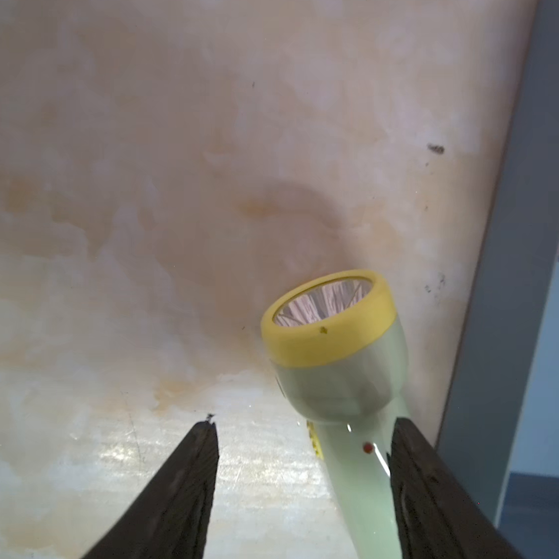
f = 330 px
Do I correct left or right to get aligned with the pale green flashlight at (337, 376)? Tell me briefly. Answer: From what I can see, right.
Quick check: fingertips to the pale green flashlight at (337, 376), along the approach axis, how far? (Unit: cm) Tell me briefly. Answer: Around 0.7 cm to go.
